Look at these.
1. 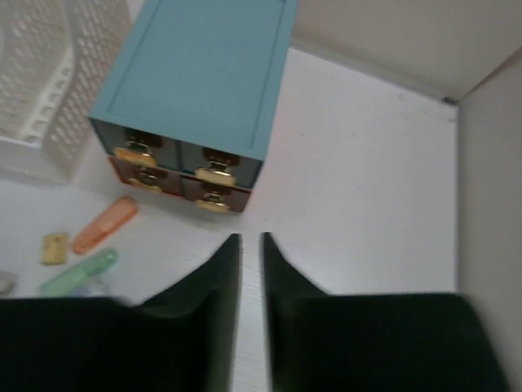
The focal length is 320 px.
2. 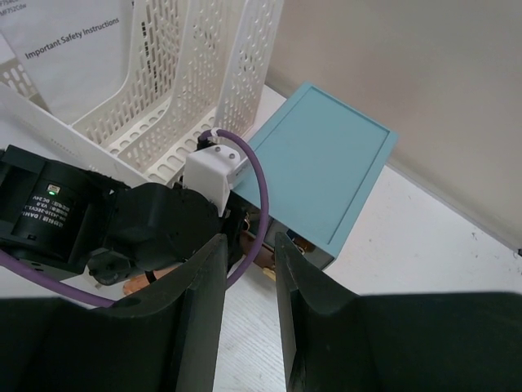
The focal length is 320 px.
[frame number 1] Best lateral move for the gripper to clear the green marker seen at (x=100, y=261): right.
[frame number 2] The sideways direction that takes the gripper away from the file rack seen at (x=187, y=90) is right.
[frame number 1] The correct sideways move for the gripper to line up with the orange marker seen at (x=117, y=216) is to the left.
